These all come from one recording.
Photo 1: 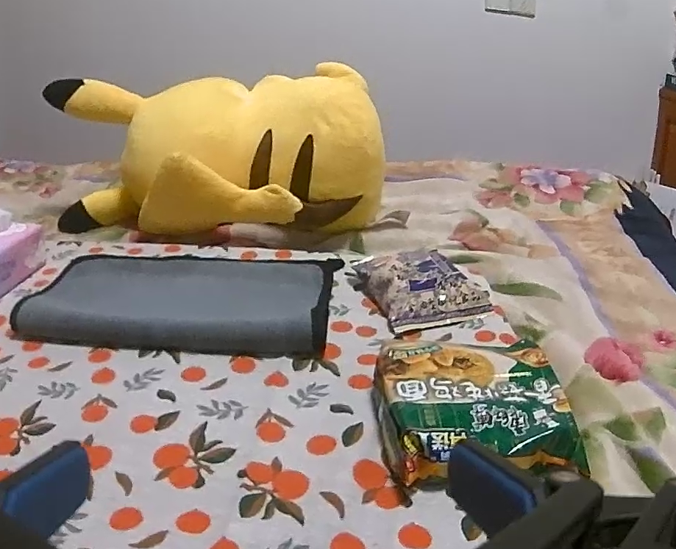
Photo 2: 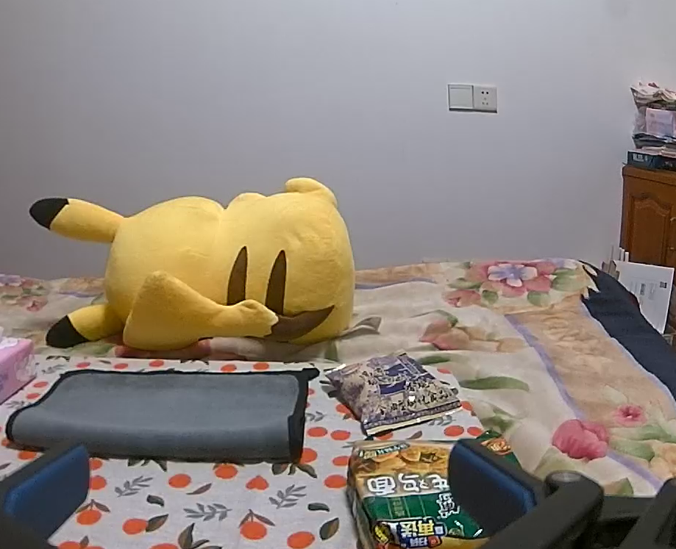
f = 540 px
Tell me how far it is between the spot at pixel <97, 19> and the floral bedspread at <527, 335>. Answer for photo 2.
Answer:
173.8 centimetres.
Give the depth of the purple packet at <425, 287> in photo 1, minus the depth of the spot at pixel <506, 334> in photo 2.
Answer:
-30.8 centimetres.
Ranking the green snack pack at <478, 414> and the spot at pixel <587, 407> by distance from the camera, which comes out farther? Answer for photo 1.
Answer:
The spot at pixel <587, 407>.
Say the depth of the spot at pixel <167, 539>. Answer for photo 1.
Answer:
27.6 centimetres.
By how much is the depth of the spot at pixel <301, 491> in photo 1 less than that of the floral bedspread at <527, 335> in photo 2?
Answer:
51.0 centimetres.
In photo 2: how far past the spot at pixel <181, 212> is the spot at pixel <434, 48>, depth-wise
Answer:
92.0 centimetres.
